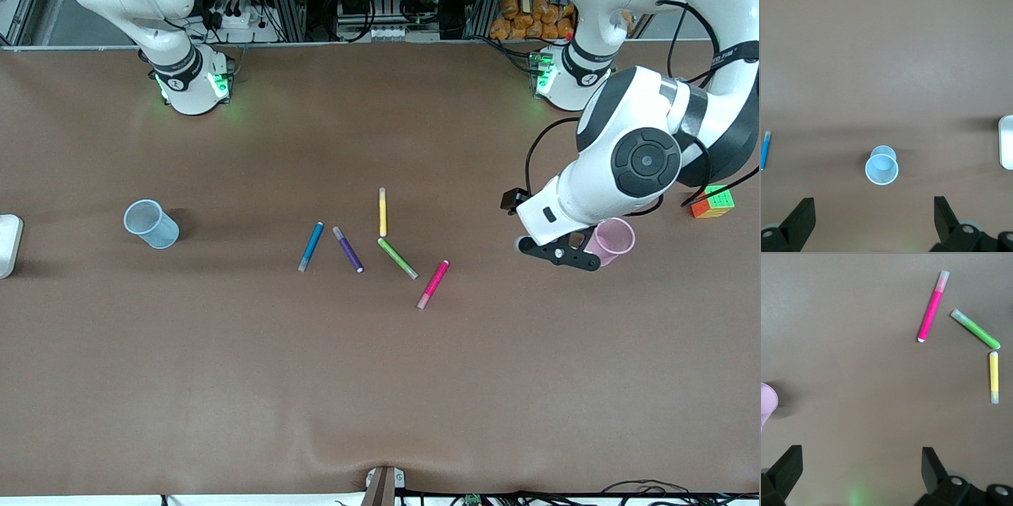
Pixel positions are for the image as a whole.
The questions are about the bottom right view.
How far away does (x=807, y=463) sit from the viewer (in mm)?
521

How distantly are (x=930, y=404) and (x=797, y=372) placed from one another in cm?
31.2

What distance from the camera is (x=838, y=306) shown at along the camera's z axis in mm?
379

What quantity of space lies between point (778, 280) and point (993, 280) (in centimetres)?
39.8

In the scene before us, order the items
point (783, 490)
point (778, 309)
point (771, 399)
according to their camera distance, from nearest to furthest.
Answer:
point (783, 490) → point (778, 309) → point (771, 399)

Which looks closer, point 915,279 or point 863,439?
point 915,279

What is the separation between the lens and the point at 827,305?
1.233 feet

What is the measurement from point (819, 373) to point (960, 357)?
308 millimetres

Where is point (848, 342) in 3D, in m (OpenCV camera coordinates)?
(-0.078, -0.076, 0.408)

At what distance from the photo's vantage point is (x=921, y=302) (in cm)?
39.7

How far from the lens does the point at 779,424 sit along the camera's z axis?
46.4 centimetres

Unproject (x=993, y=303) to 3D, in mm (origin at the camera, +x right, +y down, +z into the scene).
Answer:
(212, -153, 417)

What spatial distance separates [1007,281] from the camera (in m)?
0.403

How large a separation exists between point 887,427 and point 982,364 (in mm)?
266

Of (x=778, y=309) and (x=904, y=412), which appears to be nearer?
(x=778, y=309)

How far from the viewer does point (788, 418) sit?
460 millimetres

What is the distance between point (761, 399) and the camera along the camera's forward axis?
15.06 inches

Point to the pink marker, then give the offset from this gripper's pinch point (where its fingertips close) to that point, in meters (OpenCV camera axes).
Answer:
[932, 306], offset (0.106, -0.203, 0.231)
